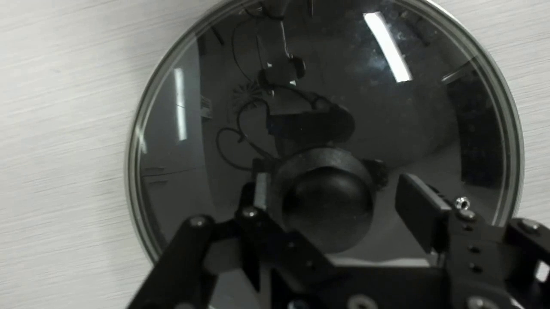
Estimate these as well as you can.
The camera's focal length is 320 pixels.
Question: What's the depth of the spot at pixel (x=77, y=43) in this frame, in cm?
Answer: 30.7 cm.

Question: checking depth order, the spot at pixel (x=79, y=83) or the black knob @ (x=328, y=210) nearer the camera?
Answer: The black knob @ (x=328, y=210).

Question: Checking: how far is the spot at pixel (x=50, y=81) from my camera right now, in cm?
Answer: 31.5 cm.

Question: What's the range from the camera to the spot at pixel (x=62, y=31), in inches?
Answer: 12.0 in.

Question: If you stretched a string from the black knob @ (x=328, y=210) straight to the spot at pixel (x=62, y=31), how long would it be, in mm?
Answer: 313 mm.

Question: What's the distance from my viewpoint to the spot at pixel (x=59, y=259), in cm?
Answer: 35.5 cm.

